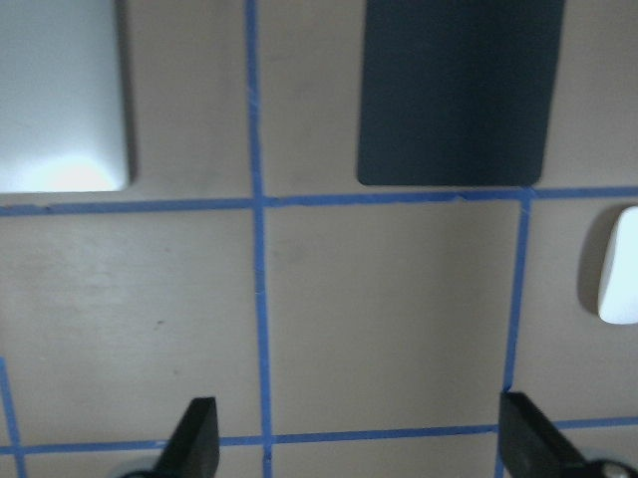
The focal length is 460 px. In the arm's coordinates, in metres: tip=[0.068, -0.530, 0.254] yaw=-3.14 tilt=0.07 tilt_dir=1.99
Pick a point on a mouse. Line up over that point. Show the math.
Mouse: pixel (619, 278)
Where the gripper would land: (326, 253)
Gap right in the image ≈ 0.268 m
Gap up in the image ≈ -0.028 m
Image right, in the arm's axes = (cos(yaw), sin(yaw)) = (cos(-3.14), sin(-3.14)) = (-1.000, -0.002)
Image up, in the arm's axes = (-sin(yaw), cos(yaw)) = (0.002, -1.000)
Move = gap right × image right + gap up × image up = 0.268 × (-1.000, -0.002) + (-0.028) × (0.002, -1.000) = (-0.268, 0.027) m
New position = tip + move = (0.068, -0.530) + (-0.268, 0.027) = (-0.200, -0.503) m
Distance to move = √((-0.268)² + 0.027²) = 0.269 m
Lined up before the move (within 0.02 m)? 0.269 ≥ 0.02, so no
